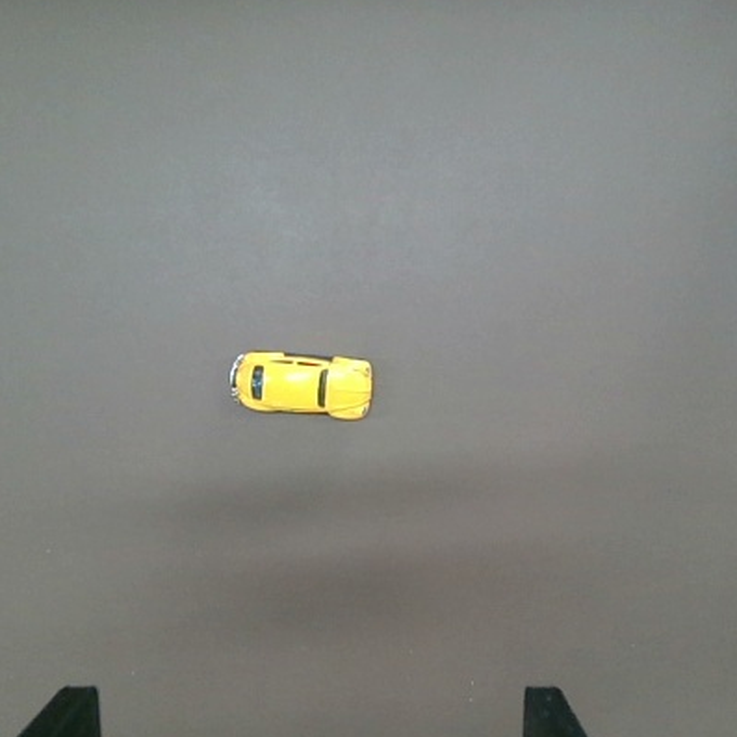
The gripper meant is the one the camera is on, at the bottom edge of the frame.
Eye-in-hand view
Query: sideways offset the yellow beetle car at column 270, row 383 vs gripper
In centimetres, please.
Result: left: 5.9cm
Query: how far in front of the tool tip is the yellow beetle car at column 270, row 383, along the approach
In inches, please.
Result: 15.4in
